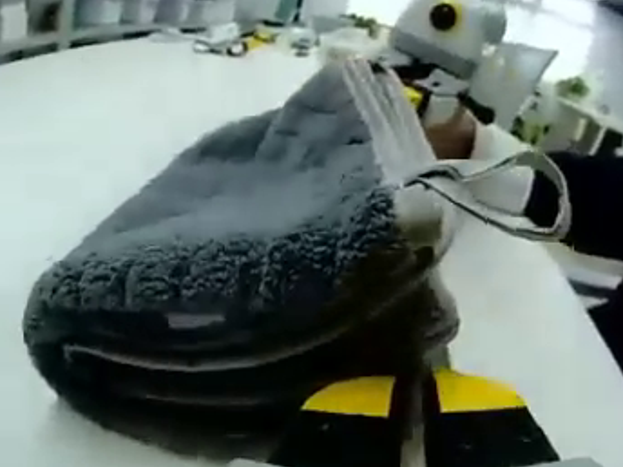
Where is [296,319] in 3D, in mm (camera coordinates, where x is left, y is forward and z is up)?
(5, 113, -25)

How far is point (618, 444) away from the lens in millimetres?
130

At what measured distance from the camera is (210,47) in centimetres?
107.0

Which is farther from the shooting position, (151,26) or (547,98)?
(547,98)

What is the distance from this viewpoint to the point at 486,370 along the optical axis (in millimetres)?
185

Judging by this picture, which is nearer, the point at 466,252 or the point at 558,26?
the point at 466,252

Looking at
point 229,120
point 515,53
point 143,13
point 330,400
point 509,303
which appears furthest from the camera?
point 143,13

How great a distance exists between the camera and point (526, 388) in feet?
0.564

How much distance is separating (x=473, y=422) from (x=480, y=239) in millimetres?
267

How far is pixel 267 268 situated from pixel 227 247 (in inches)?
0.63

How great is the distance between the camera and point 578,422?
148mm

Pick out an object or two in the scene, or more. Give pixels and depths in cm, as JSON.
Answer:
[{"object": "folded grey fluffy towel", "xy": [247, 248], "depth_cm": 12.0}]

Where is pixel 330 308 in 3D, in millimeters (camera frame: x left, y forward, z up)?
(-5, 112, -22)

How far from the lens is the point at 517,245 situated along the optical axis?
1.025 ft

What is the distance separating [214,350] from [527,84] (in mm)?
1129

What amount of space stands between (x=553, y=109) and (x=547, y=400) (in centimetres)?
493.5

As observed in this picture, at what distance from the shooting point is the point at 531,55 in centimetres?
97.7

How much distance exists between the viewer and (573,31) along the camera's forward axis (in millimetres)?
4183
